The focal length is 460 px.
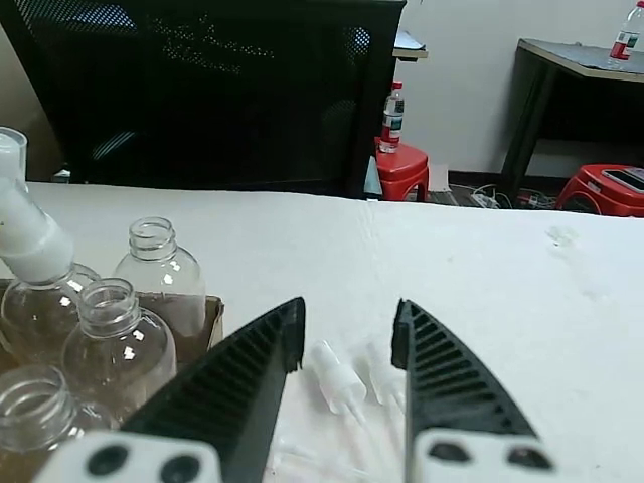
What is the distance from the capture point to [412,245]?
0.406 meters

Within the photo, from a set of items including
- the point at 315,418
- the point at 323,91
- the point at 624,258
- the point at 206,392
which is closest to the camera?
the point at 206,392

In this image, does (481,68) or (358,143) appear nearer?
(358,143)

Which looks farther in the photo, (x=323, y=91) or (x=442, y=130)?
(x=442, y=130)

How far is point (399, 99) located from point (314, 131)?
0.873m

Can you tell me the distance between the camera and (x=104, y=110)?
0.554m

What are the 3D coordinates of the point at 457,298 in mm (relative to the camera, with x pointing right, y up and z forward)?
(107, -47, 348)

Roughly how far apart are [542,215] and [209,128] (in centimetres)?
39.3

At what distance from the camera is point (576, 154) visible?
1629mm

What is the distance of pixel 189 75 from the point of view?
0.527 m

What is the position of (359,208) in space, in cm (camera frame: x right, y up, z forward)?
(4.3, 2.8, 45.4)

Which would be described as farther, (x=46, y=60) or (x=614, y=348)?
(x=46, y=60)

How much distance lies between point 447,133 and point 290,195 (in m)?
1.359

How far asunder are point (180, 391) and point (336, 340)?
21.6cm

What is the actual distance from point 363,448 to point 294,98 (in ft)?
1.358

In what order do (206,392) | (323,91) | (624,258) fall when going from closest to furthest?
1. (206,392)
2. (624,258)
3. (323,91)

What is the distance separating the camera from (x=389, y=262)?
1.255ft

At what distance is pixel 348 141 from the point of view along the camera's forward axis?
57.6 cm

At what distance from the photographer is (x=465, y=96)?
5.290 ft

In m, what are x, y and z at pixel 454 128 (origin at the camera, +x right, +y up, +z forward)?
(0.502, 0.396, 1.675)

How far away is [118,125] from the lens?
56.5cm

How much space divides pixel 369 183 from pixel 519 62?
116.3cm

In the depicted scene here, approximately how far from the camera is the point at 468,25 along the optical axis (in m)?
1.494
